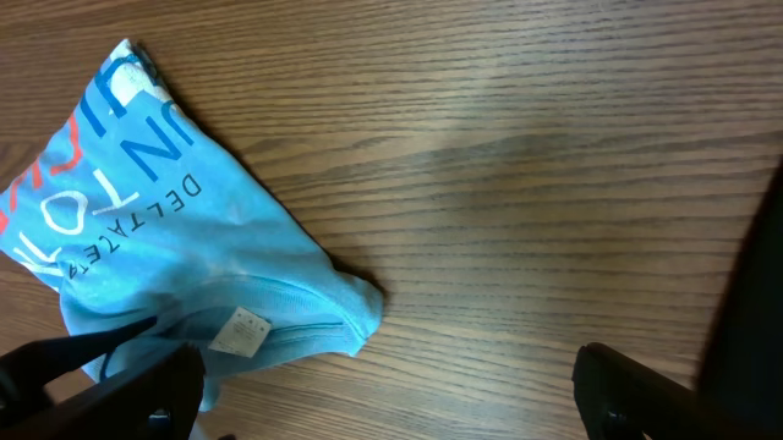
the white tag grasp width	2.7 centimeters
